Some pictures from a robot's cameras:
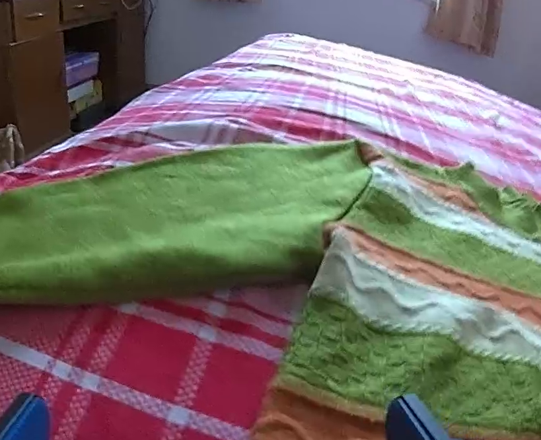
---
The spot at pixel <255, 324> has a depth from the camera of 17.4 cm.
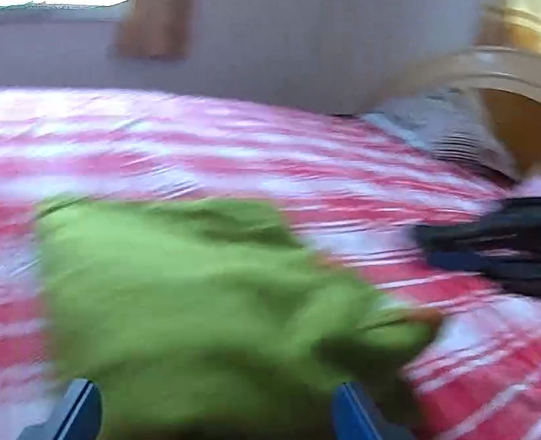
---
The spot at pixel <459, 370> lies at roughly 28.1 cm from the camera.
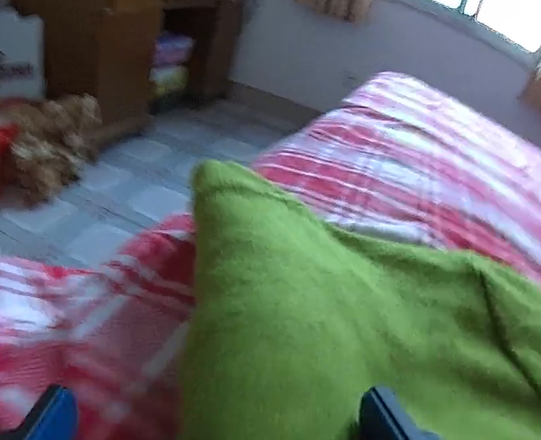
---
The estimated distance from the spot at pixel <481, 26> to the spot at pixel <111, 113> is 175.2 cm.
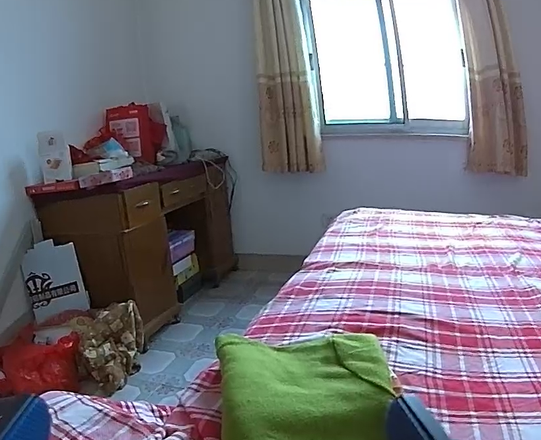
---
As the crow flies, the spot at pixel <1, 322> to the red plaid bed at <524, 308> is 190.4 cm.
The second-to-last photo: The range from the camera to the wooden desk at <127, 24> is 122.3 cm.
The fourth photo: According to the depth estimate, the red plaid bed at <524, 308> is 65.9 cm from the camera.
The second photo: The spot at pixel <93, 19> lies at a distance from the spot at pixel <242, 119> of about 126.6 cm.
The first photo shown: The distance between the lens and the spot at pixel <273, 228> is 21.4 cm.
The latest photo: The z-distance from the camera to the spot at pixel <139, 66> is 251.2 cm.
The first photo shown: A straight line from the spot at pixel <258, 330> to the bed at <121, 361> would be 6.0 cm long.
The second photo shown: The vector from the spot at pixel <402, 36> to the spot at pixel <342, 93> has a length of 61.4 cm.
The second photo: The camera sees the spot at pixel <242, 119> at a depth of 107.4 cm.
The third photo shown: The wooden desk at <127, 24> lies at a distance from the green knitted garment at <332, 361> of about 141.5 cm.
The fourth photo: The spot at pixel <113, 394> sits 133.7 cm from the camera.
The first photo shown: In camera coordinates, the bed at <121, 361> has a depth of 14.6 cm.
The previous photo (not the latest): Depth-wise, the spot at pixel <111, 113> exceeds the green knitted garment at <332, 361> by 126.3 cm.
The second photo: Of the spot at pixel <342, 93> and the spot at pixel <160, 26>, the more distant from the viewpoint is the spot at pixel <342, 93>.
